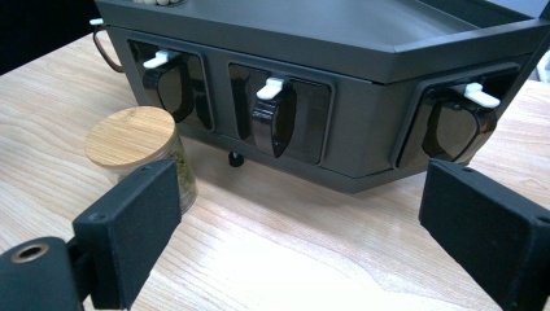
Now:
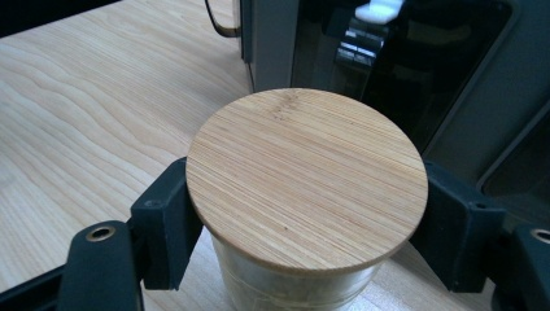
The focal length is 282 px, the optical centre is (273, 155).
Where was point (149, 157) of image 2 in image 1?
[80, 155]
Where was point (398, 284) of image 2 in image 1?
[219, 197]
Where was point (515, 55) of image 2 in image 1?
[214, 73]
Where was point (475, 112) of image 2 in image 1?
[218, 99]
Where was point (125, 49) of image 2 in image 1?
[61, 88]
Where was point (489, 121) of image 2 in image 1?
[224, 103]
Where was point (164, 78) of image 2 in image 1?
[90, 104]
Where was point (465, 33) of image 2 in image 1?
[194, 66]
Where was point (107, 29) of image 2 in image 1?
[46, 74]
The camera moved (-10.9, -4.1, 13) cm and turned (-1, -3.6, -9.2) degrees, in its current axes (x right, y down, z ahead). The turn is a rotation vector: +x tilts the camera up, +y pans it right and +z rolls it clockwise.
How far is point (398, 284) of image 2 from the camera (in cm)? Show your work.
Same point in image 1: (219, 197)
Lens distortion: small
Without the rotation = (219, 197) rotated by (1, 3.6, 9.2) degrees = (232, 184)
Disparity in x = 232 - 398 = -166 px
Pixels from centre = 232 - 273 = -41 px
Depth = (focal length · move right - pixels from centre · move ahead) / disparity = (282 · (-10.9) - (-41) · 13) / (-166) = (-3073.8 - (-533)) / (-166) = -2540.8 / (-166) = 15.3 cm
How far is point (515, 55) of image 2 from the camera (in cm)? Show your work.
Same point in image 1: (214, 73)
Lens distortion: small
Without the rotation = (214, 73) rotated by (1, 3.6, 9.2) degrees = (246, 62)
Disparity in x = 246 - 515 = -269 px
Pixels from centre = 246 - 273 = -27 px
Depth = (focal length · move right - pixels from centre · move ahead) / disparity = (282 · (-10.9) - (-27) · 13) / (-269) = (-3073.8 - (-351)) / (-269) = -2722.8 / (-269) = 10.1 cm
